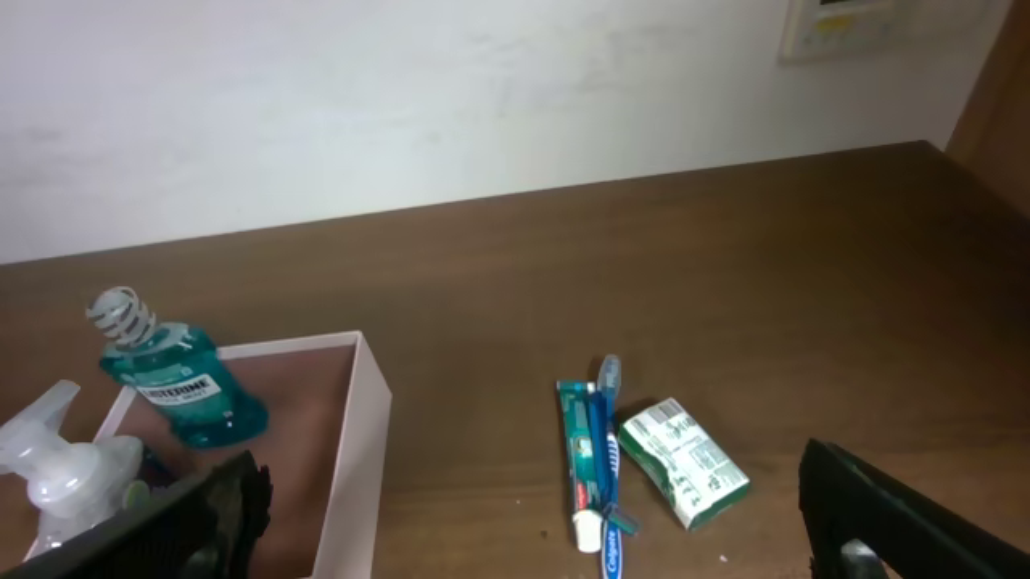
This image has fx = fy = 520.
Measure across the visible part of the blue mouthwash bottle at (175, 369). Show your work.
Physical span ≈ 7.1 cm
Endpoints: (148, 399), (207, 335)
Span in pixels = √((207 − 148)² + (399 − 335)²) = 87 px
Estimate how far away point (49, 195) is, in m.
0.67
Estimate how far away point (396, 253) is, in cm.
64.8
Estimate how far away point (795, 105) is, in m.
0.64
